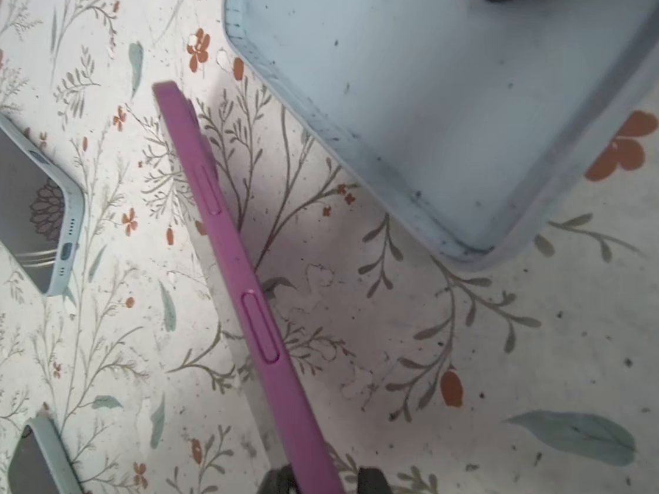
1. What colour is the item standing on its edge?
It is pinkish purple.
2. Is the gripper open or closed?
Its dark tips are slightly apart, on either side of the pink case, so it isn't fully closed.
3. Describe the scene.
Several phone cases, or phones in cases, lie on a pale surface printed with leafy stems and small reddish flowers. A pink one stands on its edge near the middle, with its lower end at the gripper's dark tips. A large pale blue one is at the upper right, and two more are partly in view on the left.
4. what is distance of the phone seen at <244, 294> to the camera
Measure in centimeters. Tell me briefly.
Looks like 9.4 centimetres.
